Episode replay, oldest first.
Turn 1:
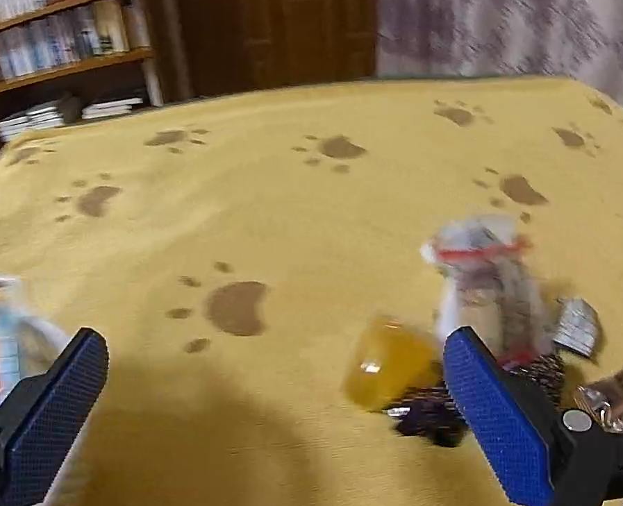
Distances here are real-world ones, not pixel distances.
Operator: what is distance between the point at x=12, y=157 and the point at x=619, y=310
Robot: From the point at x=12, y=157 to the point at x=619, y=310 it is 0.579 meters.
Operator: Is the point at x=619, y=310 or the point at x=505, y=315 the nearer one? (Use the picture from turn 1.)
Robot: Comparing the point at x=619, y=310 with the point at x=505, y=315, the nearer to the camera is the point at x=505, y=315.
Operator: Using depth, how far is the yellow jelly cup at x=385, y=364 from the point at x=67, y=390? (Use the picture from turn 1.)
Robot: Straight-line distance, the yellow jelly cup at x=385, y=364 to the point at x=67, y=390: 0.144 meters.
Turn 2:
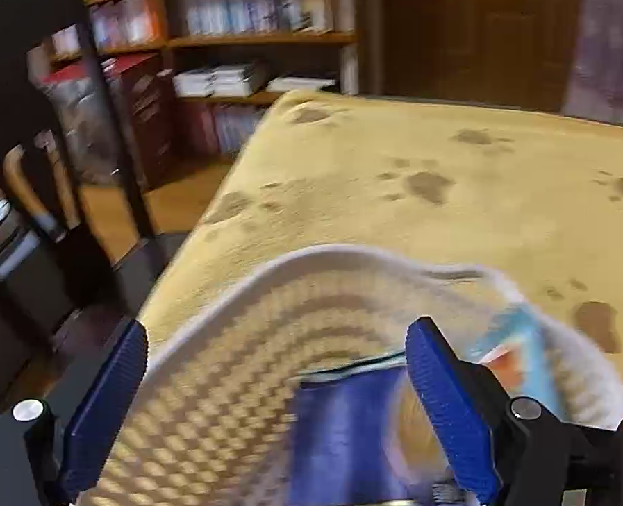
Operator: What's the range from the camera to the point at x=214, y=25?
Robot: Measured from the camera, the point at x=214, y=25 is 1.535 meters away.
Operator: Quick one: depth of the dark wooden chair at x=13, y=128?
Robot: Along the camera's viewing axis, the dark wooden chair at x=13, y=128 is 0.483 meters out.
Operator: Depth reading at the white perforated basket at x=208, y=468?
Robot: The white perforated basket at x=208, y=468 is at a depth of 0.166 meters.
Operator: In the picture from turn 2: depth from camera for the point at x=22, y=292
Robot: The scene depth at the point at x=22, y=292 is 0.992 meters.
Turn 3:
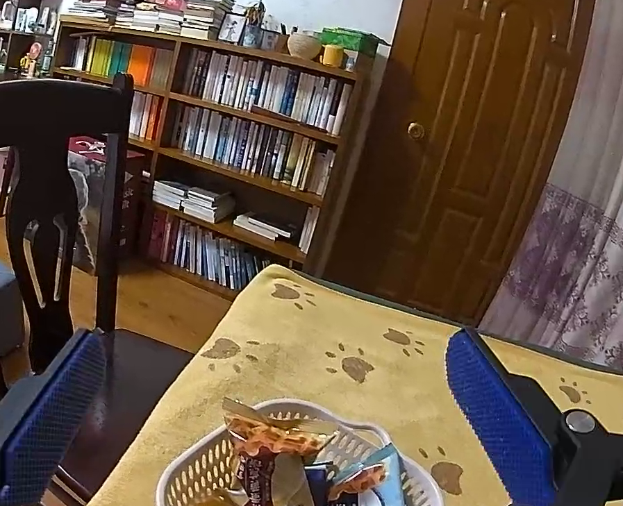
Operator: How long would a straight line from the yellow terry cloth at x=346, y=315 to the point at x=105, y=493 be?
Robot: Going straight from the yellow terry cloth at x=346, y=315 to the point at x=105, y=493 covers 0.401 meters.
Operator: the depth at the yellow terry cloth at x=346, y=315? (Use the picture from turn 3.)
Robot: The depth of the yellow terry cloth at x=346, y=315 is 0.588 meters.
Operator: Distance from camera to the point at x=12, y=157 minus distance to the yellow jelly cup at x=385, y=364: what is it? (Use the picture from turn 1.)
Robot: The distance from the camera to the point at x=12, y=157 exceeds that to the yellow jelly cup at x=385, y=364 by 0.189 meters.
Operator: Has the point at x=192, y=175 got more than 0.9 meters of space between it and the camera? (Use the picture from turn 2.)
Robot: yes
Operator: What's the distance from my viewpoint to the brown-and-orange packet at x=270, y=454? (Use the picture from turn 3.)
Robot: Looking through the camera, the brown-and-orange packet at x=270, y=454 is about 0.248 meters away.
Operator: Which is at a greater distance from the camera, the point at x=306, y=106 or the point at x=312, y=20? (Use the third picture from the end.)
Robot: From the camera's viewpoint, the farther of the point at x=306, y=106 and the point at x=312, y=20 is the point at x=312, y=20.
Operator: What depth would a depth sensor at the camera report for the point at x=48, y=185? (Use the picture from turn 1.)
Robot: From where the picture was taken, the point at x=48, y=185 is about 0.342 meters away.
